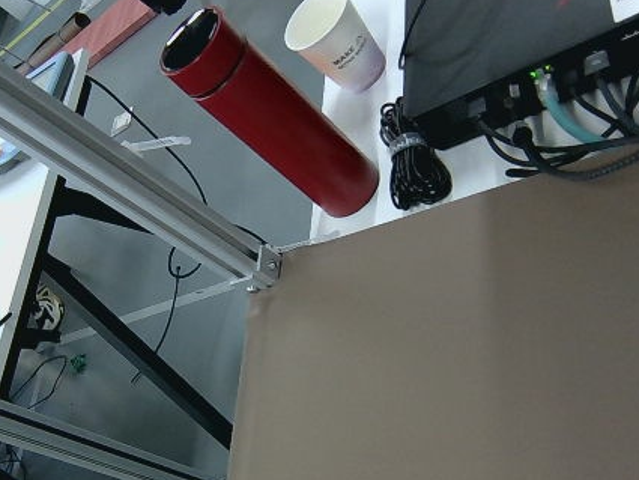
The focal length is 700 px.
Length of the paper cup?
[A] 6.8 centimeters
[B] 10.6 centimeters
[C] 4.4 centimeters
B
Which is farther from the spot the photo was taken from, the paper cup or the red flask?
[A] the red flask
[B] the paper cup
B
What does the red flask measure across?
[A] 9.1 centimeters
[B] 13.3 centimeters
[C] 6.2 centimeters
C
